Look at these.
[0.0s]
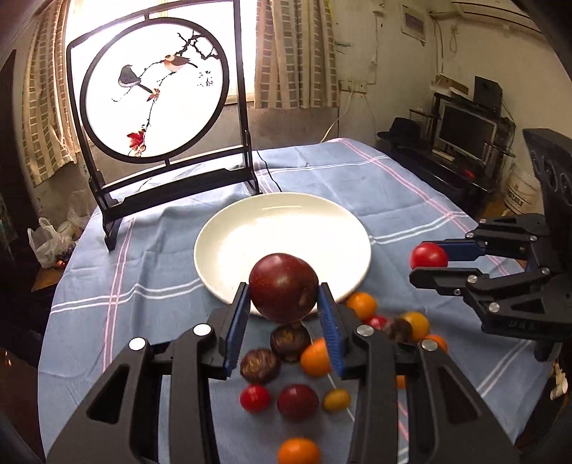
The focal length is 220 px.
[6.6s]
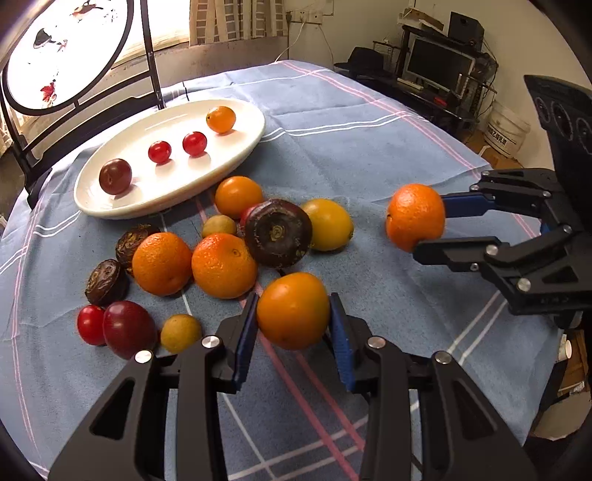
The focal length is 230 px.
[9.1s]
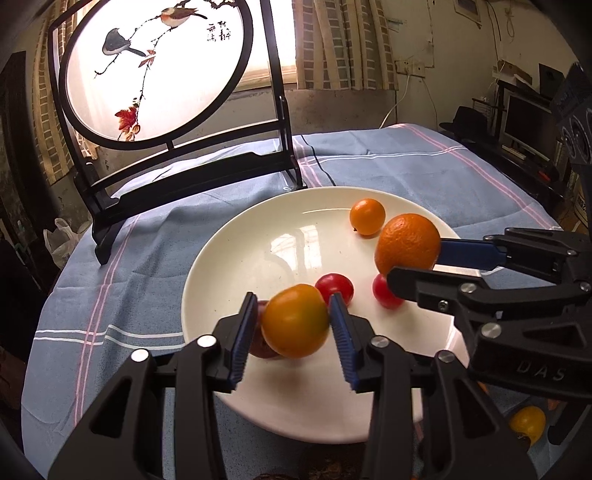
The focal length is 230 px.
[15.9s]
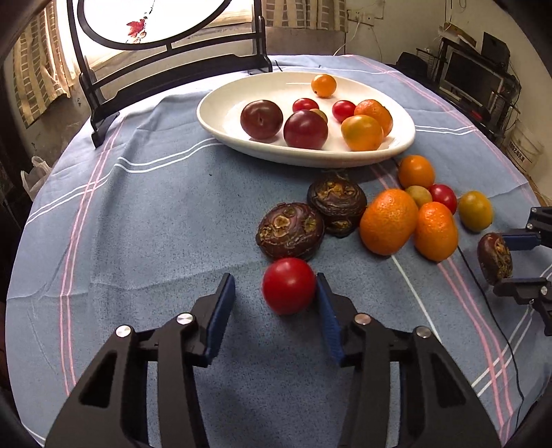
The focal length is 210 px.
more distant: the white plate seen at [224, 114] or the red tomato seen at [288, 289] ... the white plate
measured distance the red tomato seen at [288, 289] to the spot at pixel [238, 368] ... 5.4 cm
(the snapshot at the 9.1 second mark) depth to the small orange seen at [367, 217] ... 22.2 cm
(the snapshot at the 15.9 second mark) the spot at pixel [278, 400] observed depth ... 8.4 cm
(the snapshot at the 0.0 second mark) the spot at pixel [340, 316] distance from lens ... 9.1 cm
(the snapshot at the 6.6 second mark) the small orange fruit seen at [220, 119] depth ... 23.6 cm
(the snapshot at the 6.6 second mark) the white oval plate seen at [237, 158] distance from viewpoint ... 18.5 cm
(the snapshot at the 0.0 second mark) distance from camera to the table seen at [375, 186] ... 49.5 cm
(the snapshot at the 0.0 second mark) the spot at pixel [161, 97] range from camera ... 30.4 cm
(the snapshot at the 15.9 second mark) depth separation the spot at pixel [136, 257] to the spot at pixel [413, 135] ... 3.0 cm
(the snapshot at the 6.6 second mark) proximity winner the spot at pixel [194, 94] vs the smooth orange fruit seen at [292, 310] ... the smooth orange fruit seen at [292, 310]
